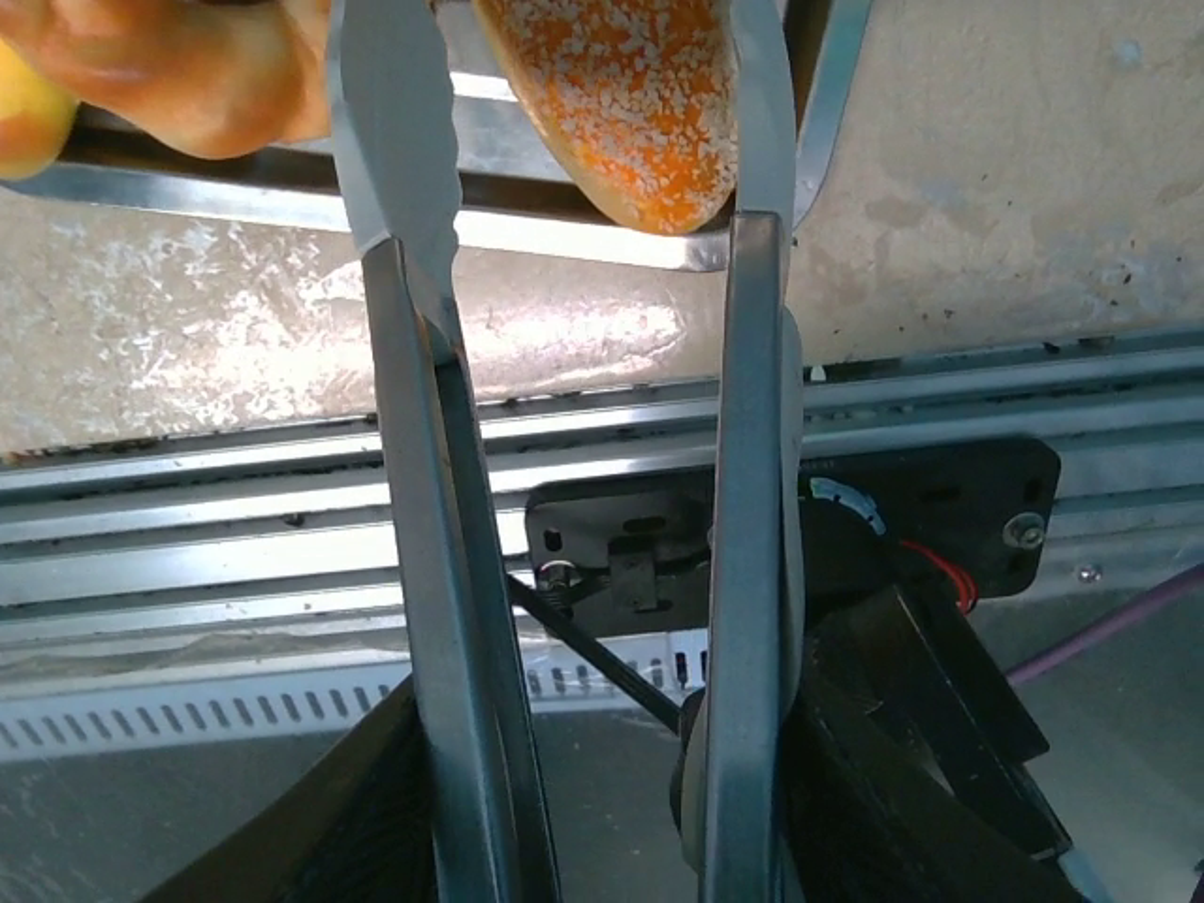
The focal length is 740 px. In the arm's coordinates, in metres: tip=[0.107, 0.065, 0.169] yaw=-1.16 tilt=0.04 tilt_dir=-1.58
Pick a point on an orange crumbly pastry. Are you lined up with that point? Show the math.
Orange crumbly pastry: at (621, 96)
Going straight down, the gripper lands at: (594, 301)
Offset right in the image ≈ 0.007 m
Offset up in the image ≈ 0.064 m
Image right, in the arm's axes = (cos(yaw), sin(yaw)) = (cos(-1.16), sin(-1.16)) = (0.399, -0.917)
Image up, in the arm's axes = (-sin(yaw), cos(yaw)) = (0.917, 0.399)
Move = offset right · image right + offset up · image up = 0.007 · (0.399, -0.917) + 0.064 · (0.917, 0.399) = (0.061, 0.019) m
Target = tip + move = (0.107, 0.065) + (0.061, 0.019) = (0.168, 0.084) m
Length of the move = √(0.061² + 0.019²) = 0.064 m
Lined up (within 0.02 m)? 0.064 ≥ 0.02, so no
